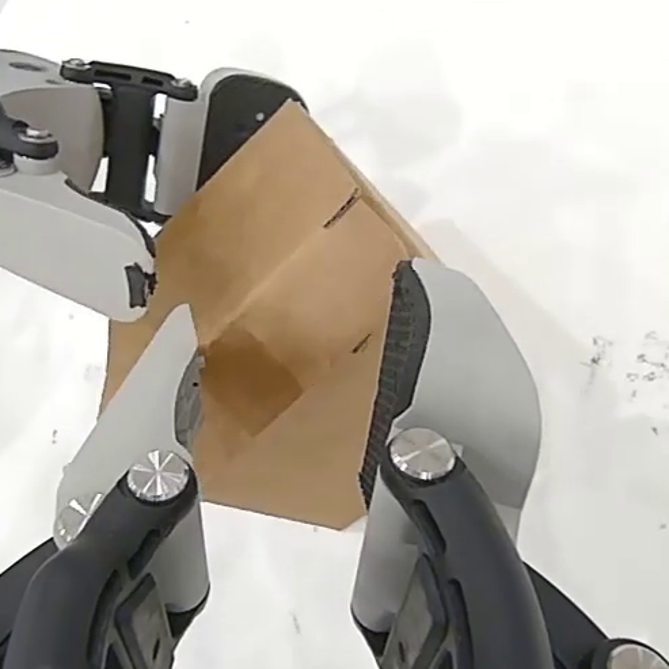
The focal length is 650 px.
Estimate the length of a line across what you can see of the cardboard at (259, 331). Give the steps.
Real size: about 10.3 cm
Edge pixels: (216, 503), (313, 121)
Apparent size = sqrt((313 - 216)^2 + (503 - 121)^2) = 394 px
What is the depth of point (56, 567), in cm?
7.2
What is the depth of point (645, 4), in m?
0.221
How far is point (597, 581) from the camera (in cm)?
16.6
